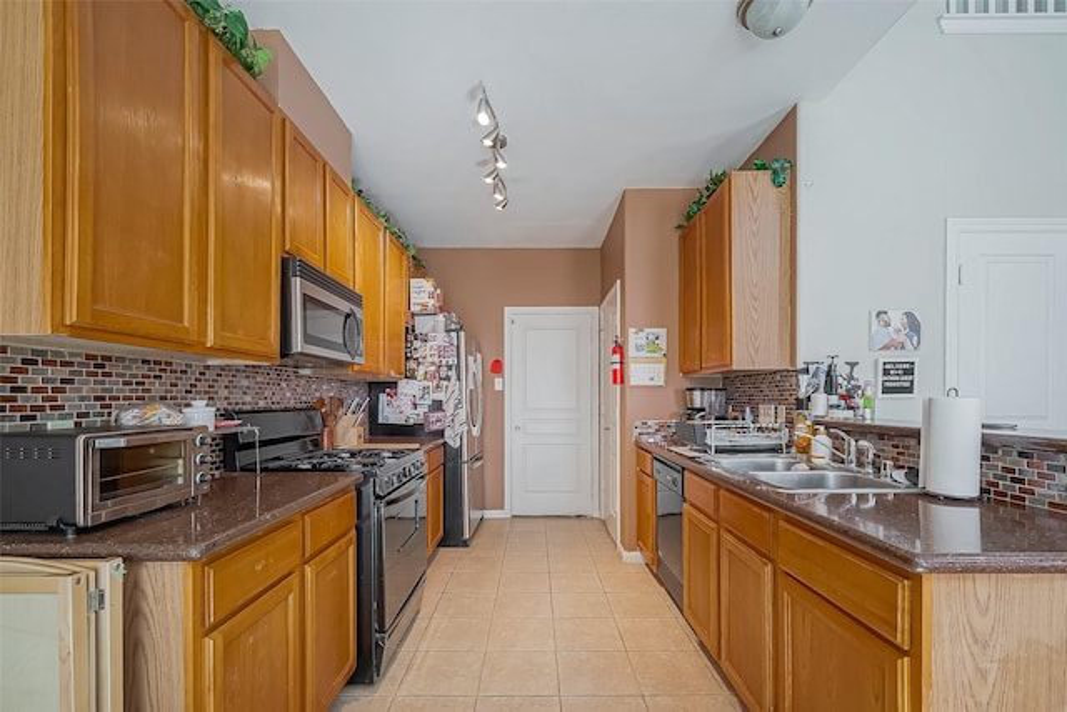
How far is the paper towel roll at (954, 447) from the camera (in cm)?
152.4
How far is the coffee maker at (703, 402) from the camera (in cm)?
350.2
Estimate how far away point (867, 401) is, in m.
2.500
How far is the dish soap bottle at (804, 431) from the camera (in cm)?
239.1
